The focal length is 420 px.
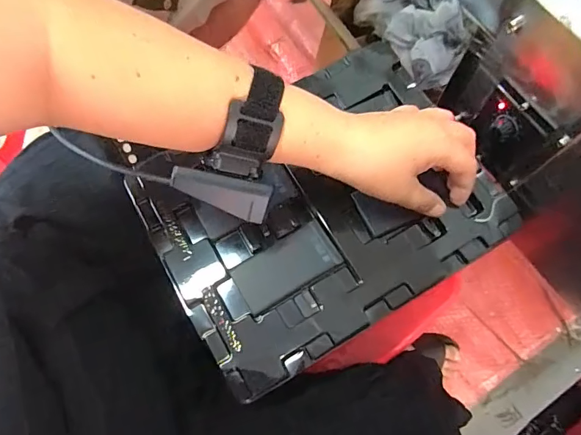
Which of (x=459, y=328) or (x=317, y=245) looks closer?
(x=317, y=245)

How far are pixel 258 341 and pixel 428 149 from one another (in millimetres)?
194

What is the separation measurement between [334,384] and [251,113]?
0.27 m

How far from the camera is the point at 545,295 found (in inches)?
37.91

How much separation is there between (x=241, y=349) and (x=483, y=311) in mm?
790

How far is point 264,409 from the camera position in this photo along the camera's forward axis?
371 mm

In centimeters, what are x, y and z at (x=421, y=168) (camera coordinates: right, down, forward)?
(9.6, -3.6, 30.9)

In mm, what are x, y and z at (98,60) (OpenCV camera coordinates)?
(-101, -83, 220)

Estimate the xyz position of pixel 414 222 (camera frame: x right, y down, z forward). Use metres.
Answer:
(0.106, 0.004, 0.360)

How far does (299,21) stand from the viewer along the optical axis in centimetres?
129.4

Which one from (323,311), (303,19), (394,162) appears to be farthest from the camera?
(303,19)

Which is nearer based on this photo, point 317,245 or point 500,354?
point 317,245

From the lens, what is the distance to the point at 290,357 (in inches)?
12.84

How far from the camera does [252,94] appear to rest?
259 millimetres

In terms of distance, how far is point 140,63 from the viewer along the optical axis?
0.748 feet

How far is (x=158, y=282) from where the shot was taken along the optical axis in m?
0.41

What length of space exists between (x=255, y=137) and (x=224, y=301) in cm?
14.3

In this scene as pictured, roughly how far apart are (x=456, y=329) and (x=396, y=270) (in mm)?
706

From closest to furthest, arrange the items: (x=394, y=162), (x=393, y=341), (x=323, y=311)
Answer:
1. (x=394, y=162)
2. (x=323, y=311)
3. (x=393, y=341)

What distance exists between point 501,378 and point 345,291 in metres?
0.79

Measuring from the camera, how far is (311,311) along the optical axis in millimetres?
339

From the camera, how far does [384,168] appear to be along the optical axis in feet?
0.98
